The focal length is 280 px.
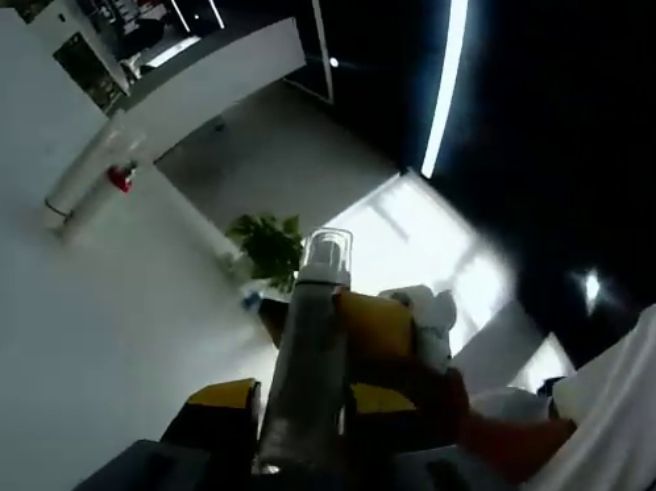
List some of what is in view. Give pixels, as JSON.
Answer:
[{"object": "clear pump bottle", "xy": [308, 354]}]

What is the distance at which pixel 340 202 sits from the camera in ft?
9.12

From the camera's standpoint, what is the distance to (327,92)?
3.16 metres

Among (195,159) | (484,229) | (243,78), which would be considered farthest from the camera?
(195,159)

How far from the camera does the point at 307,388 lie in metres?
0.09

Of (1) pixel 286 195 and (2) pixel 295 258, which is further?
(1) pixel 286 195

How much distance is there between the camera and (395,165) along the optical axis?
9.613 feet

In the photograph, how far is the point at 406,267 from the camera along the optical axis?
2544mm

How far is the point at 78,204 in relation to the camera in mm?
253

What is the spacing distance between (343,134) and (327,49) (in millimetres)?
1044

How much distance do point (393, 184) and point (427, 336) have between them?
2.81m

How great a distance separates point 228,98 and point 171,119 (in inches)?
24.80

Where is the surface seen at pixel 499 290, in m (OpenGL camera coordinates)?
(1.742, -0.424, -2.405)

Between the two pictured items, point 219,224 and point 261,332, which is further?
point 219,224

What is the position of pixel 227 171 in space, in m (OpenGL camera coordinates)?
(-1.131, 0.850, -2.953)

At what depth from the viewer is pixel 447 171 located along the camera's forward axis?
266.3 cm

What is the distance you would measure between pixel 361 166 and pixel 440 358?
2.91m

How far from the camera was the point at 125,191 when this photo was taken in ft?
0.96
